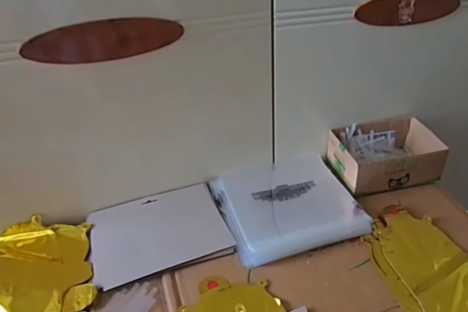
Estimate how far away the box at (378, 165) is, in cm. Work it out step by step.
Edges: (330, 167), (446, 145)
Actual span ~ 22.0 cm
Apparent span = sqrt((446 - 330)**2 + (167 - 145)**2) = 118 px
Focal length ~ 400 px
Distance from the camera = focal length * actual span / apparent span = 400 * 22.0 / 118 = 74.6 cm
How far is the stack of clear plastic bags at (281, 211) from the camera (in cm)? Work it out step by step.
Edges: (239, 258), (372, 219)
Actual span ~ 23.7 cm
Apparent span = sqrt((372 - 239)**2 + (258 - 219)**2) = 139 px
Distance from the camera = focal length * actual span / apparent span = 400 * 23.7 / 139 = 68.2 cm
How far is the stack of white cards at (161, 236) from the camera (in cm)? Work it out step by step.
Edges: (90, 262), (223, 219)
Actual span ~ 21.9 cm
Apparent span = sqrt((223 - 90)**2 + (262 - 219)**2) = 140 px
Distance from the camera = focal length * actual span / apparent span = 400 * 21.9 / 140 = 62.6 cm
